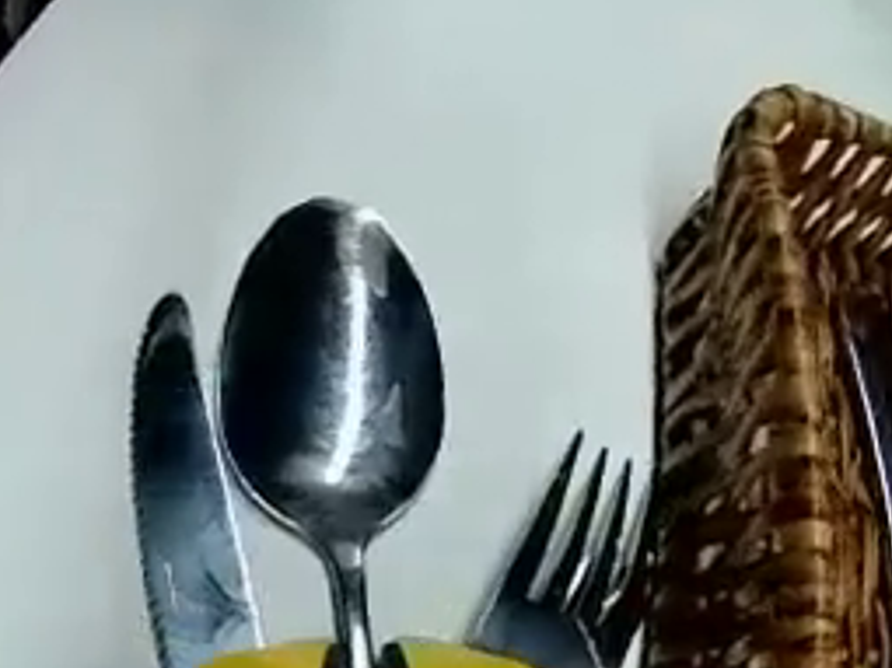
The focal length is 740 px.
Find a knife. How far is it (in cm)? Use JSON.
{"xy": [183, 508], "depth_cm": 13.6}
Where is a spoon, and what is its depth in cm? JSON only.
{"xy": [323, 407], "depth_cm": 13.7}
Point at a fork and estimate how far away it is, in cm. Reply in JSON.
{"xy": [575, 575], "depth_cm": 13.2}
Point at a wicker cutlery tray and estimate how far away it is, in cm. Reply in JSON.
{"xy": [767, 547], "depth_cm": 9.6}
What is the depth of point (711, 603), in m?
0.11
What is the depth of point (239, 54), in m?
0.21
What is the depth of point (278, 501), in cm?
13.3
